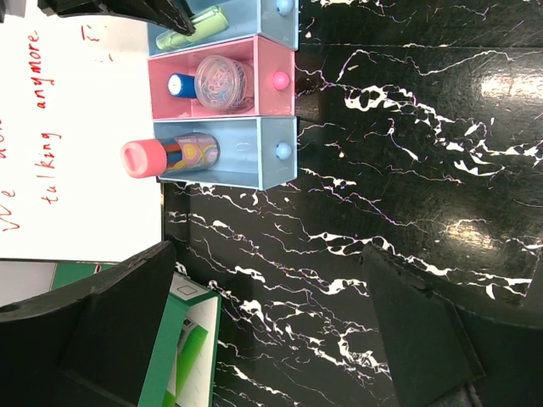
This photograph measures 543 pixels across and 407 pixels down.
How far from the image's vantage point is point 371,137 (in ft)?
1.135

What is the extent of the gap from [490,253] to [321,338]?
0.223 m

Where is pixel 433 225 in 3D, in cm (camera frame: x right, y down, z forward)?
(16.1, 1.9, 32.9)

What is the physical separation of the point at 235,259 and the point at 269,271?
0.058 m

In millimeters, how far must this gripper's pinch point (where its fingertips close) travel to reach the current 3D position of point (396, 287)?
59

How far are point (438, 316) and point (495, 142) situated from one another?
271 mm

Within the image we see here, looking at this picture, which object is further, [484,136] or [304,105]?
[304,105]

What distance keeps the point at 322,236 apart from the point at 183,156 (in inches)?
7.60

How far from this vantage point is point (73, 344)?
7.5cm

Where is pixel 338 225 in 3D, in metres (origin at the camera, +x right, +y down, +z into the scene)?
(0.077, 0.022, 0.383)

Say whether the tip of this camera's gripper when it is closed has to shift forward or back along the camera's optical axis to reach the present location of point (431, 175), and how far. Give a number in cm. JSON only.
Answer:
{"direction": "forward", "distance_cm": 17.2}

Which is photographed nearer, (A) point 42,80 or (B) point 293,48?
(B) point 293,48

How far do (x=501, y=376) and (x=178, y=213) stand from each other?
0.504 m

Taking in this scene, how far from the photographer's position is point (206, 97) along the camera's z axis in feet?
1.265

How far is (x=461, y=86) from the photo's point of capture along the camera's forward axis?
29.5 centimetres

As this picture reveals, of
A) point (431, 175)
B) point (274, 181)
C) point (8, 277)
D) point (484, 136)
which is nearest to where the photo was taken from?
point (484, 136)

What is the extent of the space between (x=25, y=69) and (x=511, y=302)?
0.633 m

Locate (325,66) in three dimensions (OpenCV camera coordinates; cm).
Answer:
(5.7, -15.2, 35.8)

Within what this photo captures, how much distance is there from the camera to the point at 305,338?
43.9 cm

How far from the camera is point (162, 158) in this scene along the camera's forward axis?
1.209 ft

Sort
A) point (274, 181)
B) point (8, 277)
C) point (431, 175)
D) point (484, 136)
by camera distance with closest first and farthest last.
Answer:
point (484, 136) → point (431, 175) → point (274, 181) → point (8, 277)

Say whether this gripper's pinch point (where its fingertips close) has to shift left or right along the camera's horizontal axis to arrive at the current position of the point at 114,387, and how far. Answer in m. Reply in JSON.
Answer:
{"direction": "left", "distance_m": 0.044}

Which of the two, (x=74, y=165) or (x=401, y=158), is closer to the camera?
(x=401, y=158)

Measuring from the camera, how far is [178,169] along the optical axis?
1.314 ft

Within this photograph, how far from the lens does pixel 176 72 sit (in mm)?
425

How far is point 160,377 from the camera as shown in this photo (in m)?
0.460

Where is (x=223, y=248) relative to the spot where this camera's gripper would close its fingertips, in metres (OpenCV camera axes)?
(-0.071, 0.043, 0.339)
